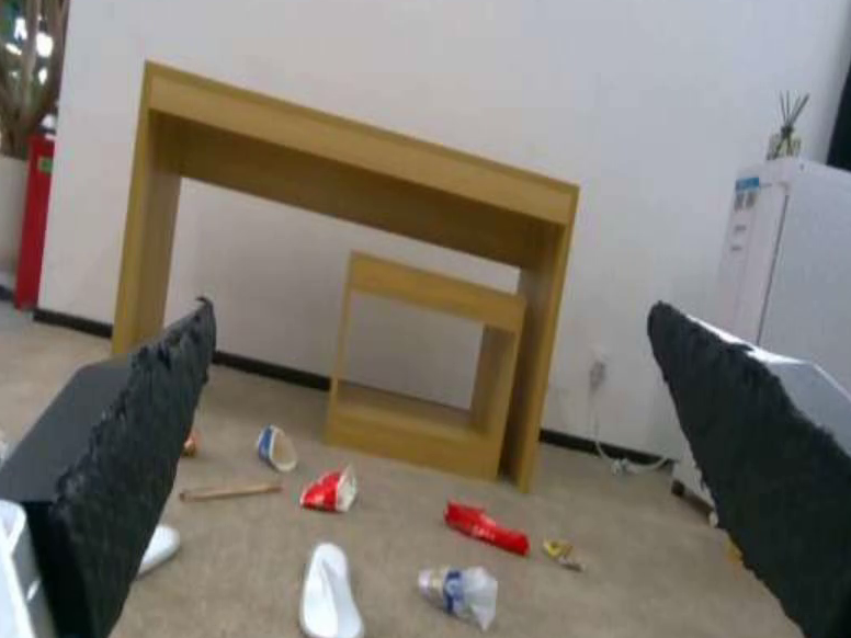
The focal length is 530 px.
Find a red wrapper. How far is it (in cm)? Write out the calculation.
Pixel: (484, 530)
Edge pixels: (445, 511), (529, 543)
Apparent size = sqrt((529 - 445)^2 + (543 - 511)^2) = 90 px
Physical size ≈ 21.2 cm
Distance from the camera = focal length * physical size / apparent size = 530 * 21.2 / 90 = 124.8 cm
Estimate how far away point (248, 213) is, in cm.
218.7
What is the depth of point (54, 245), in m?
2.103
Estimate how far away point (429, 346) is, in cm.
227.8
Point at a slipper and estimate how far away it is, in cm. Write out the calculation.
Pixel: (329, 595)
Edge pixels: (299, 605), (351, 591)
Apparent size = sqrt((351 - 299)^2 + (605 - 591)^2) = 54 px
Physical size ≈ 9.4 cm
Distance from the camera = focal length * physical size / apparent size = 530 * 9.4 / 54 = 92.3 cm
